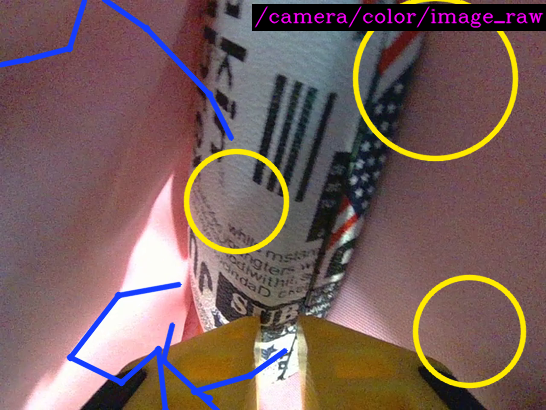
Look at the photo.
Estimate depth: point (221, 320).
102 millimetres
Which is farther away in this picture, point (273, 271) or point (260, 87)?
point (273, 271)
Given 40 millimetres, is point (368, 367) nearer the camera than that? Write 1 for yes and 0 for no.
0
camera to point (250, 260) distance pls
84 millimetres
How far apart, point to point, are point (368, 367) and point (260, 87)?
58 millimetres
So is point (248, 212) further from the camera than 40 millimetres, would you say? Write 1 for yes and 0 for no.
1
